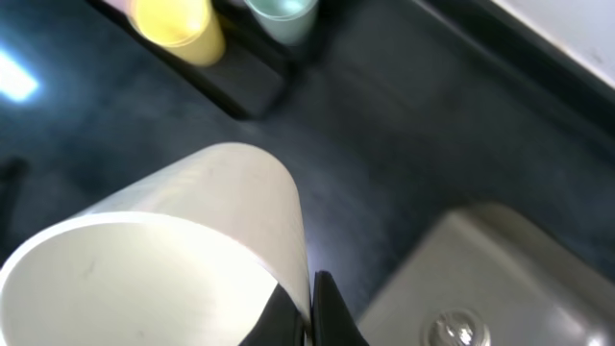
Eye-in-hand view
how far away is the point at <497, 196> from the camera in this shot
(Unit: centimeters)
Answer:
36.7 cm.
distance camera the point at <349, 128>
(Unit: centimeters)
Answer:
Maybe 37.9 cm.
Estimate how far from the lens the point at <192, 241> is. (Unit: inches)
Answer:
Its depth is about 4.7 in.
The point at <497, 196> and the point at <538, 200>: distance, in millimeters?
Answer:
~47 mm
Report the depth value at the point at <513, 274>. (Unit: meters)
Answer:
That's 0.365 m.
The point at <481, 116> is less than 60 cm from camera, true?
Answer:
Yes
